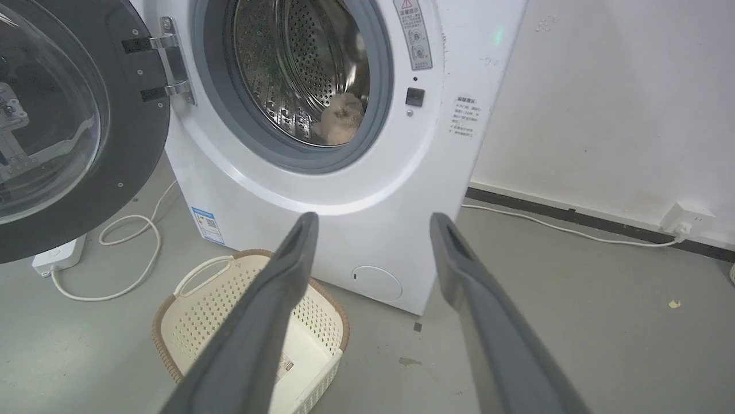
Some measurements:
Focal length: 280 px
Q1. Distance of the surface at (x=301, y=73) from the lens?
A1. 32.0 in

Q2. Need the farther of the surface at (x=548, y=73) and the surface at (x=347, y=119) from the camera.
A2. The surface at (x=548, y=73)

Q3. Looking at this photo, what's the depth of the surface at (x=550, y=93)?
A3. 29.4 in

